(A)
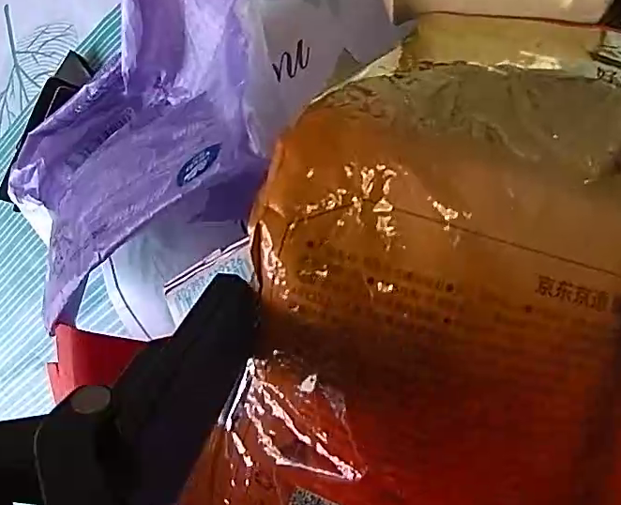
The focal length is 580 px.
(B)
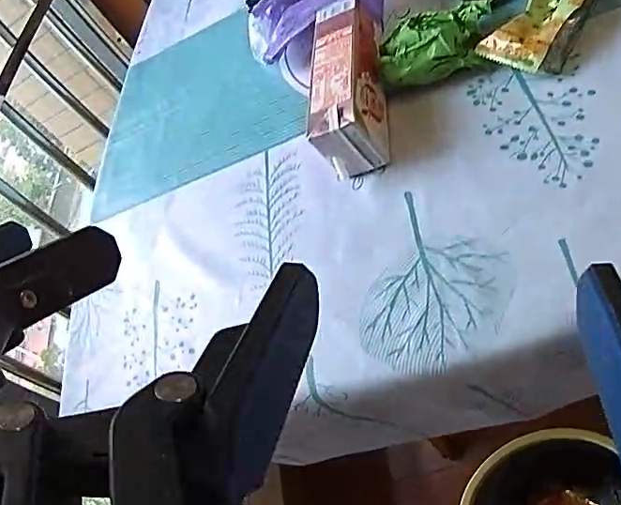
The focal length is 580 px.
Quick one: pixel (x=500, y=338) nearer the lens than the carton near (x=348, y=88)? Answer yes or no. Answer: Yes.
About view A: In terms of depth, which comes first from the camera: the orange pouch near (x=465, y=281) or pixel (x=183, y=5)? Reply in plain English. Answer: The orange pouch near (x=465, y=281) sits closer.
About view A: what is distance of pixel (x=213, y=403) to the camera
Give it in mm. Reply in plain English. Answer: 104 millimetres.
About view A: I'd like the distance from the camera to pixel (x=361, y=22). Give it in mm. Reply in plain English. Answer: The depth is 189 millimetres.
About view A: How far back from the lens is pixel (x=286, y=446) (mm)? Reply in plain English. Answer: That's 124 millimetres.
